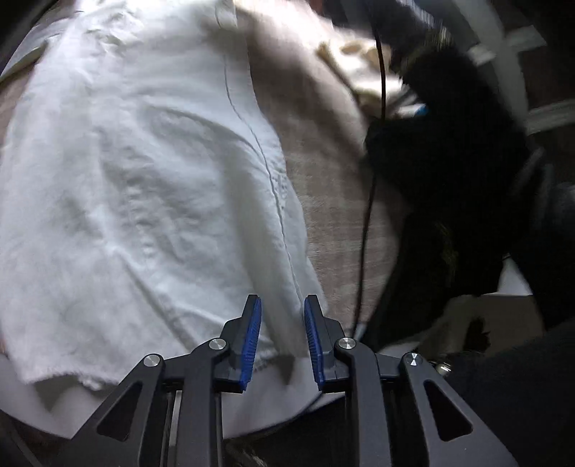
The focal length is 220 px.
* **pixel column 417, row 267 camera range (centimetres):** 20
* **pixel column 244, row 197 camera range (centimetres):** 14
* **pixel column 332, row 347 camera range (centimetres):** 8
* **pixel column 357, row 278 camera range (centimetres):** 18
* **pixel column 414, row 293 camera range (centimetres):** 19
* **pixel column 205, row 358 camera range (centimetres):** 7
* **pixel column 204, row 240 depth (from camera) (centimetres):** 14
